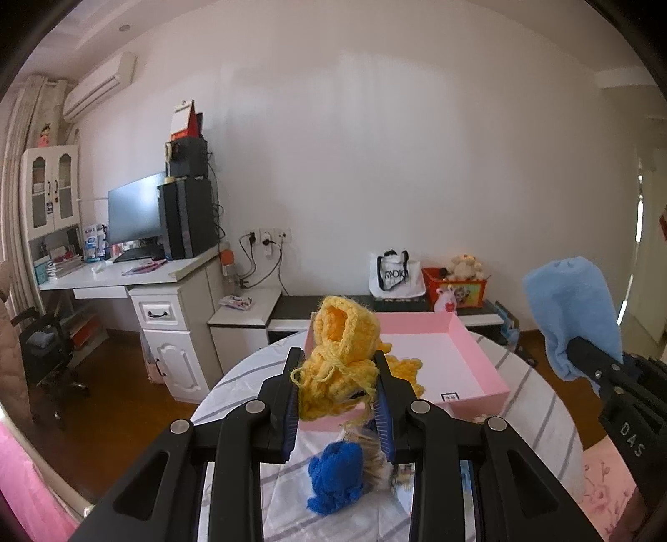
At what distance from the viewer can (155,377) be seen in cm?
135.5

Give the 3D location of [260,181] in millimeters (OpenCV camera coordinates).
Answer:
(-460, -672, 1414)

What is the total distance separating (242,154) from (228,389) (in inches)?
57.53

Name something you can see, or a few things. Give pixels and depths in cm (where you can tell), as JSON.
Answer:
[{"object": "computer tower", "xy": [188, 218], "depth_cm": 112.1}, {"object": "white tote bag", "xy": [394, 272], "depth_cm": 147.5}, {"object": "open pink shallow box", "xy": [467, 355]}, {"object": "air conditioner", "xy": [100, 85]}, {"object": "red toy box", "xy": [457, 287], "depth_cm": 140.2}, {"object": "black monitor", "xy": [136, 214], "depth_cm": 129.2}]

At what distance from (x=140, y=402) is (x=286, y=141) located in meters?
1.838

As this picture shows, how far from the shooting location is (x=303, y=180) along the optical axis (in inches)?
56.10

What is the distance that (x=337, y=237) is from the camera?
155.9 centimetres

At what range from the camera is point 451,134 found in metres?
1.329

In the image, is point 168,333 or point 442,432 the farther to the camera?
point 168,333

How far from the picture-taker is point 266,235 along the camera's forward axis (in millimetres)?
1534

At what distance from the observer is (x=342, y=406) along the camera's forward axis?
0.102 m

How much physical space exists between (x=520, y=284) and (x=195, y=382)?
242.0 centimetres

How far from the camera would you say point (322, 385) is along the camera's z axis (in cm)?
9.7

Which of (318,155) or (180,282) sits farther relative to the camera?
(318,155)

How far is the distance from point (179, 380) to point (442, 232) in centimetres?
187.8

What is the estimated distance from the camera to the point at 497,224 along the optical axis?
5.096 feet

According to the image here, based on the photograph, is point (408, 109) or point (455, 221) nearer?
point (408, 109)

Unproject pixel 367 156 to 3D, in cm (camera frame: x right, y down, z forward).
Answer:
(18.0, -81.4, 138.8)
